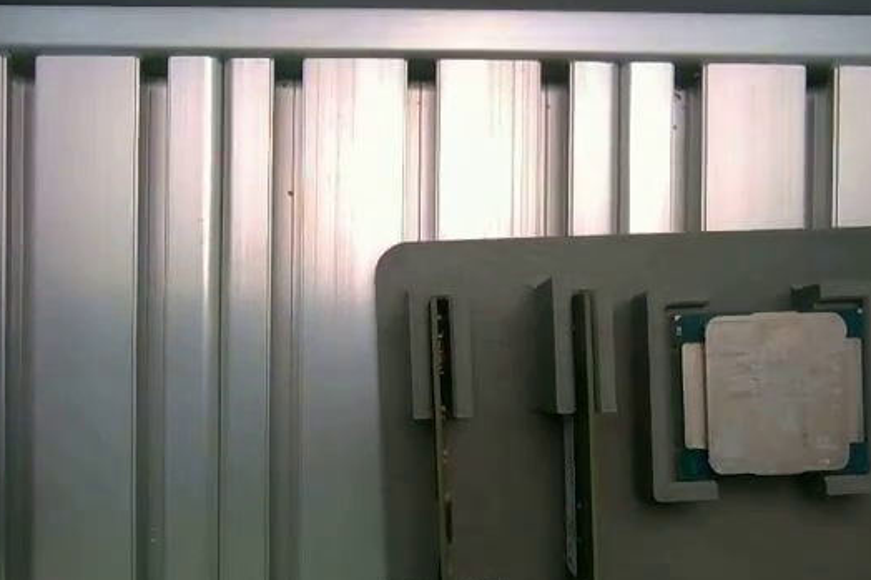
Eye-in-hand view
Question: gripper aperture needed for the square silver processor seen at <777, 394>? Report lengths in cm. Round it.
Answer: Around 4 centimetres, I'd say.

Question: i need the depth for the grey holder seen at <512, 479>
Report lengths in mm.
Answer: Maybe 187 millimetres.

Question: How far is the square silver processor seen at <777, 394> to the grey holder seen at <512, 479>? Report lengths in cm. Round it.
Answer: Estimated: 7 centimetres.

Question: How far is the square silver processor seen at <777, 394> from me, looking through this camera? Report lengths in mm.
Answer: Around 174 millimetres.

